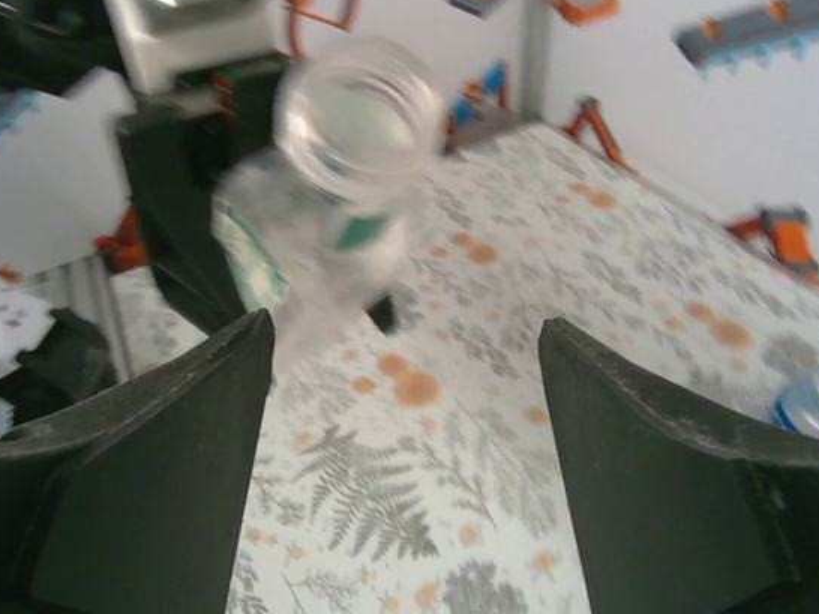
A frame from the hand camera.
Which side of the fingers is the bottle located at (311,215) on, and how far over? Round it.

My estimate is 0.03 meters to the left.

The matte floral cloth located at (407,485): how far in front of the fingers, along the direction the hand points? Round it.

About 0.10 meters, forward only.

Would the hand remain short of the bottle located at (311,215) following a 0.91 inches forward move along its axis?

Yes

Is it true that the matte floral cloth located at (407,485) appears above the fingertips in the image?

No.

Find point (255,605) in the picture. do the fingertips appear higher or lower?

The fingertips are higher in the picture.

